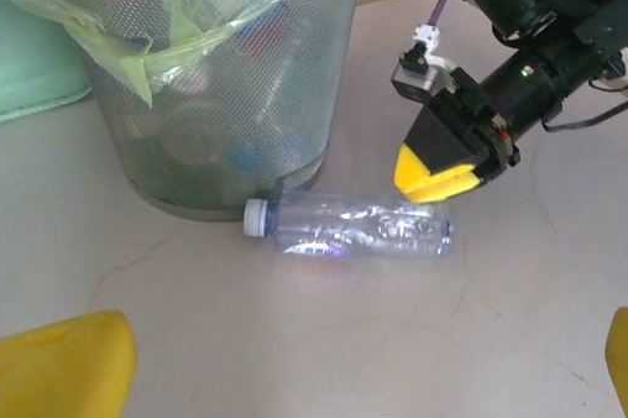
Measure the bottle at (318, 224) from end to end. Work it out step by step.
Physical size ≈ 19.4 cm
Endpoints: (244, 218), (452, 235)
Size in pixels = √((452 - 244)² + (235 - 218)²) = 209 px
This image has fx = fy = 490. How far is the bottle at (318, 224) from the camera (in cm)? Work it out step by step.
Distance from the camera = focal length × physical size / size in pixels = 490 × 19.4 / 209 = 45.5 cm
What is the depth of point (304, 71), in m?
0.384
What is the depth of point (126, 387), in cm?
9.4
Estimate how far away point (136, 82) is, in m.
0.308
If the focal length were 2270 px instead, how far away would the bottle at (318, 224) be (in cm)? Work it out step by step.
Distance from the camera = focal length × physical size / size in pixels = 2270 × 19.4 / 209 = 210.7 cm
